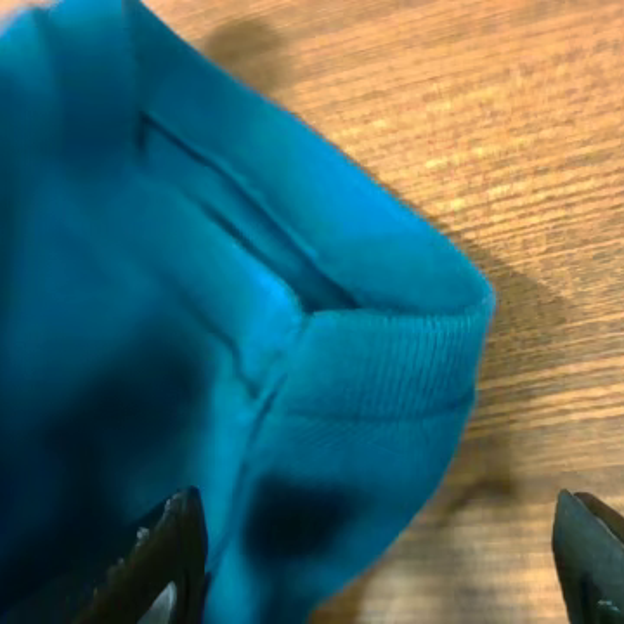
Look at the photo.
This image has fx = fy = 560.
Query: How far to go forward till I'm level with the blue T-shirt at column 162, row 312? Answer in a sentence.
Result: The remaining forward travel before the fingers are even with the blue T-shirt at column 162, row 312 is 64 mm.
Query: I need to point straight at the blue T-shirt at column 162, row 312. How much left/right, how much up/down? Answer in a sentence.
Result: To center the blue T-shirt at column 162, row 312 on the tool axis, the gripper moves 62 mm left and 8 mm up.
